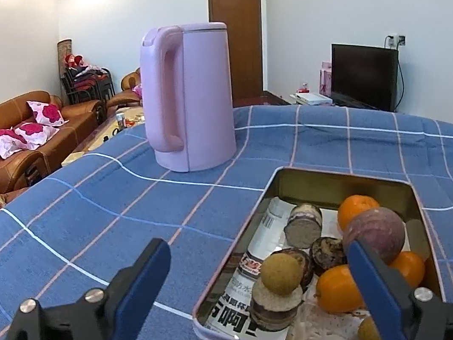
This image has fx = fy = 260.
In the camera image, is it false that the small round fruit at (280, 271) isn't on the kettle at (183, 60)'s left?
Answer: No.
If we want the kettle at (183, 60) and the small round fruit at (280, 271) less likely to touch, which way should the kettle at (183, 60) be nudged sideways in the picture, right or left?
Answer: Left.
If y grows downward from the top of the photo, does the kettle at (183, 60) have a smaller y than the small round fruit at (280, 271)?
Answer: Yes.
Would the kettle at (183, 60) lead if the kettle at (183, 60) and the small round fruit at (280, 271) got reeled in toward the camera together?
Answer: No.
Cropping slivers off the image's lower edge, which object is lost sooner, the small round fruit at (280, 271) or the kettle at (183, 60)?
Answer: The small round fruit.
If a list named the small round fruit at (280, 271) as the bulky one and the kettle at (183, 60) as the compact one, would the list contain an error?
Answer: Yes.
